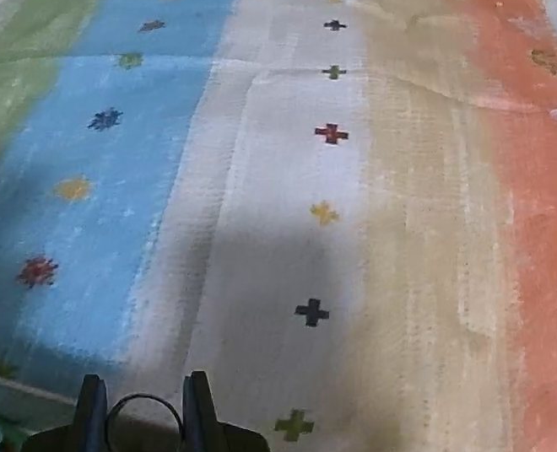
Does the camera see point column 328, row 18 from a shorter distance than point column 393, row 136? no
Point column 262, row 149 is how far from the camera? (Unit: inches) Round it. 12in
How far from point column 95, row 197 is point column 393, row 136? (Unit: inches) Round it. 7in
